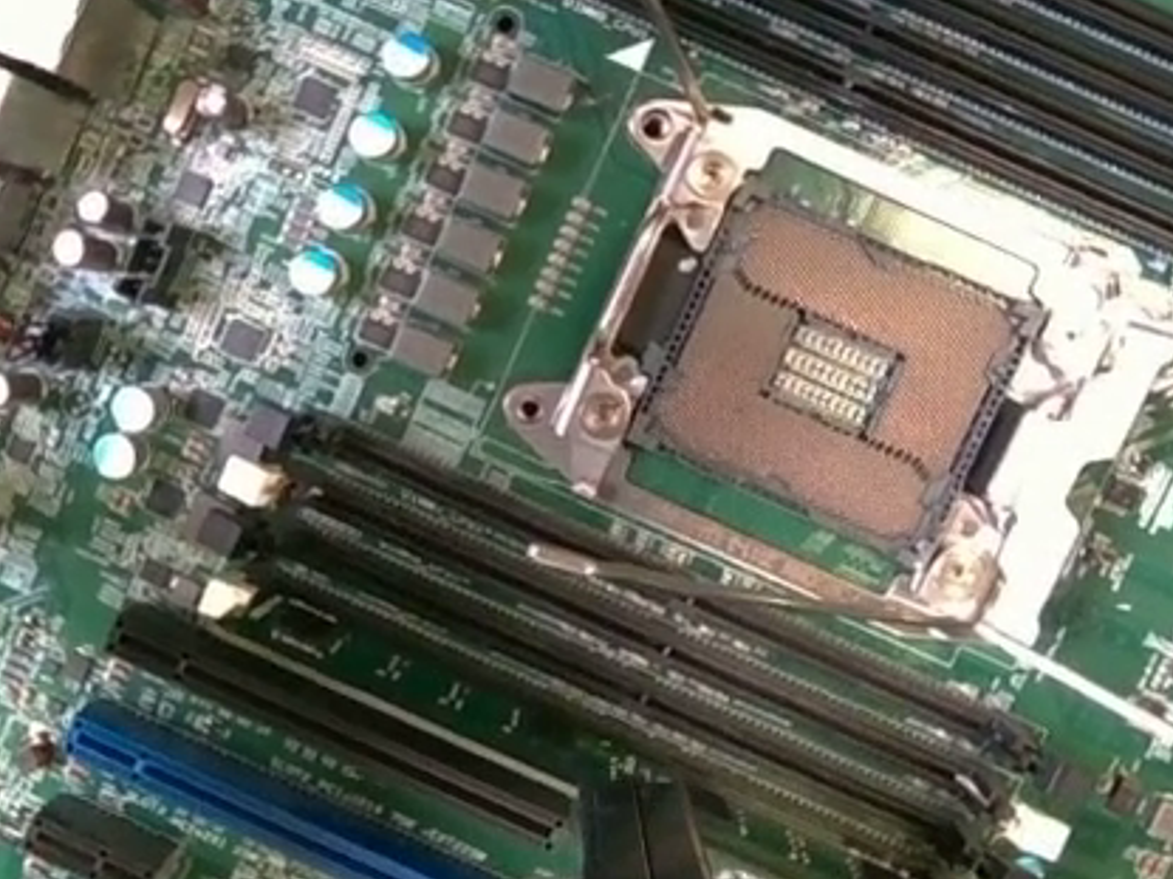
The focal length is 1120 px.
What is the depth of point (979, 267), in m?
0.201
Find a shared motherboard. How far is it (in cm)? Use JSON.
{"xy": [450, 431], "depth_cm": 20.6}
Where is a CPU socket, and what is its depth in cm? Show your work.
Pixel: (903, 360)
Opposite edges: (751, 573), (933, 168)
Apparent size = sqrt((933 - 751)^2 + (573 - 168)^2) = 444 px
True size ≈ 8.1 cm
Depth = focal length * true size / apparent size = 1120 * 8.1 / 444 = 20.4 cm
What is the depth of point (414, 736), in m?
0.199
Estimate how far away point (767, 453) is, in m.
0.202
